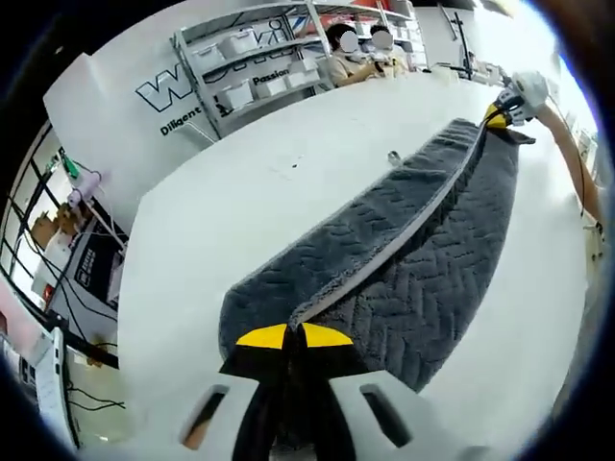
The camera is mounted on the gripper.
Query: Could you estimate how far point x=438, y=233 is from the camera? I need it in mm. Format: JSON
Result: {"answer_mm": 190}
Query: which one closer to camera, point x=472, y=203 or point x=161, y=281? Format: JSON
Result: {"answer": "point x=472, y=203"}
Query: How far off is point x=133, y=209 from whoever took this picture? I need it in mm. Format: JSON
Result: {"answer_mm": 1890}
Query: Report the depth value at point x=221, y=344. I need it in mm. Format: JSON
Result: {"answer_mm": 181}
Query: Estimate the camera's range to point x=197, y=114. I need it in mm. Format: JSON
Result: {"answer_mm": 2045}
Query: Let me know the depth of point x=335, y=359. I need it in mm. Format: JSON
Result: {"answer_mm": 71}
